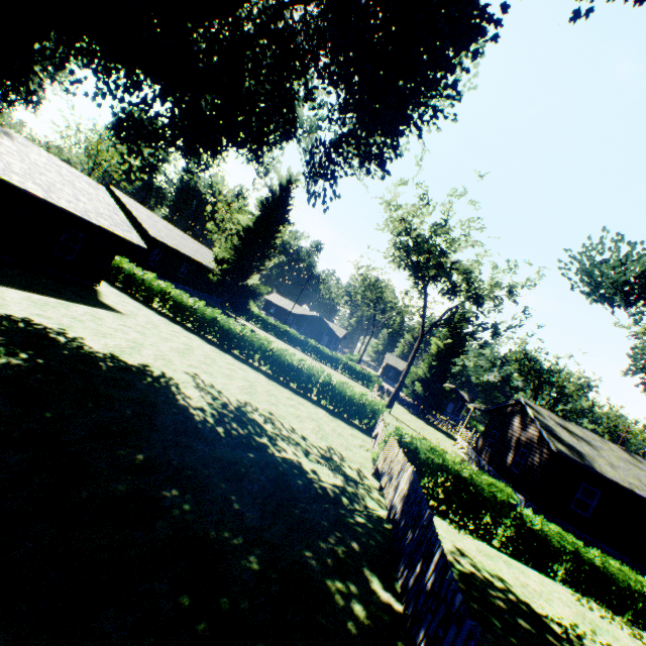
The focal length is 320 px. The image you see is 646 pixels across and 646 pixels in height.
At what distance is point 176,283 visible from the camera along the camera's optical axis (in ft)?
119

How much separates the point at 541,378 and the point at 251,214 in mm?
59450

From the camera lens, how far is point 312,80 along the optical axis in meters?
17.4

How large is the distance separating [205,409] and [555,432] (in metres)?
20.7

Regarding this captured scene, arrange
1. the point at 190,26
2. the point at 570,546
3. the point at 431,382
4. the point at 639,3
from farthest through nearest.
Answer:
1. the point at 431,382
2. the point at 190,26
3. the point at 570,546
4. the point at 639,3

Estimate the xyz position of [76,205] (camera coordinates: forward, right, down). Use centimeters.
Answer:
(1678, -1282, -611)

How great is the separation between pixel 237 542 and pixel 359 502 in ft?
16.2

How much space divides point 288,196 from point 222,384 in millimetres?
32211

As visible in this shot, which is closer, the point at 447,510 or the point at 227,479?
the point at 227,479

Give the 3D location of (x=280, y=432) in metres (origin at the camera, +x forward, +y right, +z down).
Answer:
(12.45, -1.65, 4.22)

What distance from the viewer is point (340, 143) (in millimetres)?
14555

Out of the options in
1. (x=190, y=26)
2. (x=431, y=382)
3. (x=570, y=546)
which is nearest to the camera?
(x=570, y=546)

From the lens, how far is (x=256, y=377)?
62.1 feet

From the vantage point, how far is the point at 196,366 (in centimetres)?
1494

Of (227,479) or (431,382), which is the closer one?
(227,479)

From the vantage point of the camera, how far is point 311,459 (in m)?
11.5

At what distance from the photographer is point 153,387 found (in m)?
10.6

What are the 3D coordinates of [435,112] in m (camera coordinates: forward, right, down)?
(9.77, 3.40, -6.36)

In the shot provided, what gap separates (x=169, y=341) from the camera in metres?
16.6

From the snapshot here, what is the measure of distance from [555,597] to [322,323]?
6494 cm

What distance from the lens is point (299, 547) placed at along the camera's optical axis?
5379mm

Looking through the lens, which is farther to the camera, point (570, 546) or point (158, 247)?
point (158, 247)

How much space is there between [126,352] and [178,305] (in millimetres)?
10912
